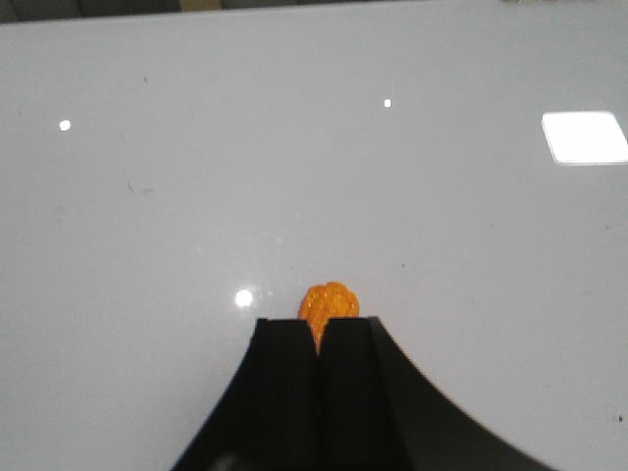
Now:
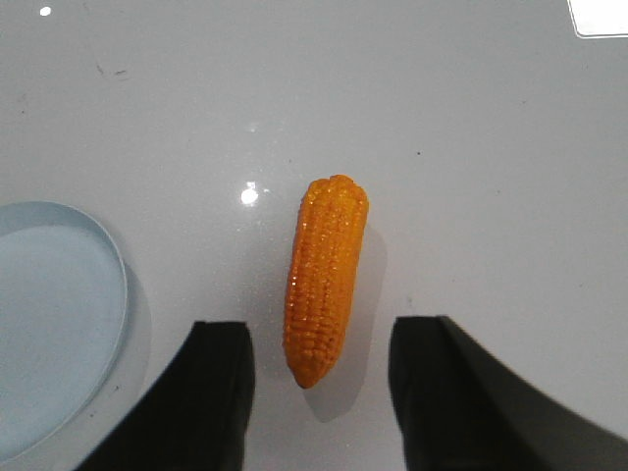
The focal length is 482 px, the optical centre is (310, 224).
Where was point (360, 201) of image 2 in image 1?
[352, 305]
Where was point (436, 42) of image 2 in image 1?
[417, 173]
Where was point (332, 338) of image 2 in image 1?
hidden
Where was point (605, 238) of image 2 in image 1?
[569, 345]
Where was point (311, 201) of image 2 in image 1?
[309, 304]
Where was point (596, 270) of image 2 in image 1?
[562, 373]
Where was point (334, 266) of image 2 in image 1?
hidden
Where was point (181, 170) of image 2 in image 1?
[194, 274]
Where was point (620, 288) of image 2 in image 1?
[584, 391]
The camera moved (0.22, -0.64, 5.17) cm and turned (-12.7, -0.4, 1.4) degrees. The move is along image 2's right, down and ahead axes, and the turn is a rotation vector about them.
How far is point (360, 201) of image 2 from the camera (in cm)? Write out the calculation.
Match in image 1: (352, 305)
Lens distortion: small
With the camera's turn undone = (352, 305) rotated by (12.7, 0.4, -1.4) degrees = (356, 196)
Disparity in y = 196 - 201 = -5 px, too small to triangulate
Depth by eye ~ 31.6 cm
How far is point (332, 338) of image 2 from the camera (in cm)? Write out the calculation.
Match in image 1: hidden, so can't triangulate
Depth by eye ~ 27.6 cm
